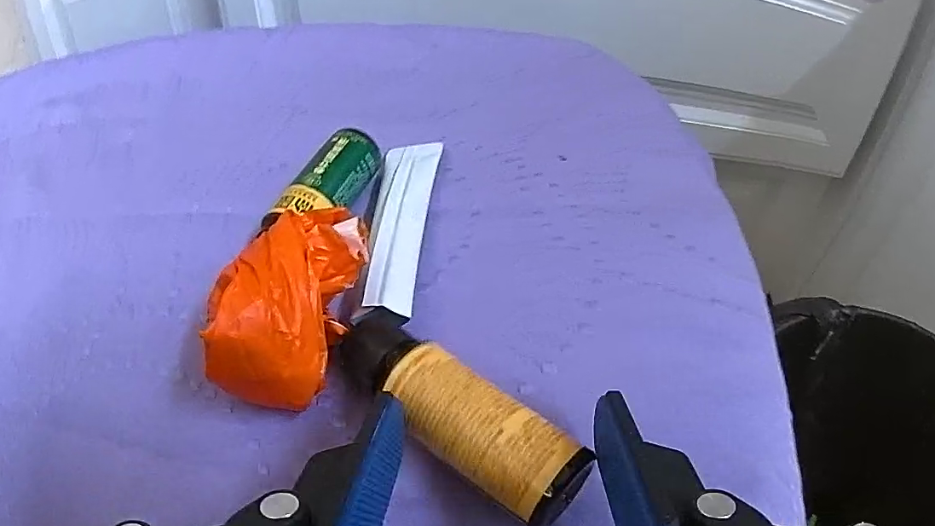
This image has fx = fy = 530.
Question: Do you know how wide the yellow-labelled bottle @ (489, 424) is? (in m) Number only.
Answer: 0.02

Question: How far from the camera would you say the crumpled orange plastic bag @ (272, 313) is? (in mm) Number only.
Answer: 118

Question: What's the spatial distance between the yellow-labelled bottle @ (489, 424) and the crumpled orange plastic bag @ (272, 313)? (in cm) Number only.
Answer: 6

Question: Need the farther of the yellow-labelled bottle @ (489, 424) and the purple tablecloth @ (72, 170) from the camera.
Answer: purple tablecloth

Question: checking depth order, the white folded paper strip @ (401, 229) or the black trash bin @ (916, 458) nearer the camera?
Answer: white folded paper strip

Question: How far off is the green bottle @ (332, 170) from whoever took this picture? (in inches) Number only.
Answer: 7

